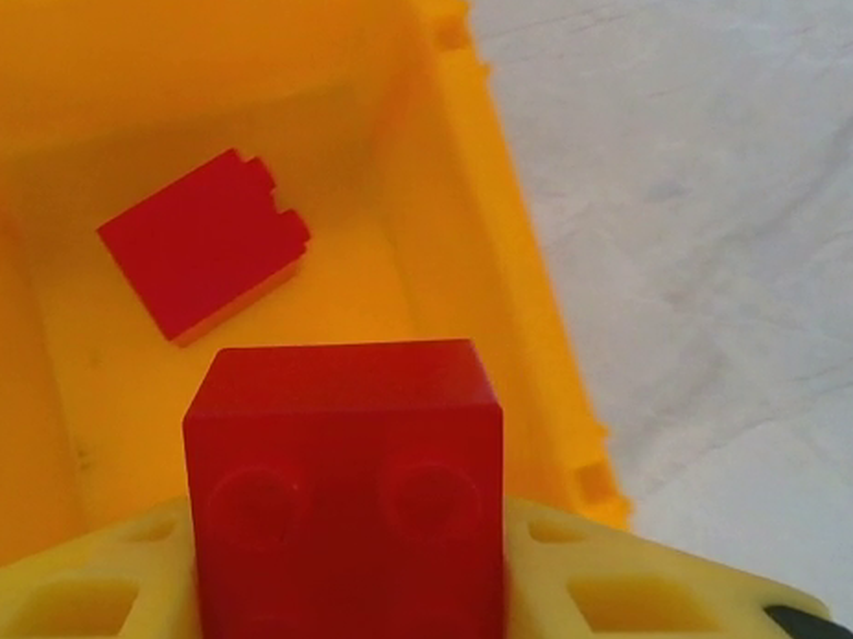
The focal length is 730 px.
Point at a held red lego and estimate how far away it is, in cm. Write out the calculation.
Position in the image: (341, 463)
Edges: (194, 524), (501, 512)
Size in pixels = sqrt((501 - 194)**2 + (524 - 512)**2) = 307 px
True size ~ 3.1 cm
Distance from the camera = focal length * true size / size in pixels = 730 * 3.1 / 307 = 7.4 cm
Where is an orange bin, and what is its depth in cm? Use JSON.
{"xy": [505, 242], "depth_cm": 13.5}
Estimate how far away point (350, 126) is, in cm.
21.3
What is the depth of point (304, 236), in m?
0.18
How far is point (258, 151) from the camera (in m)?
0.21
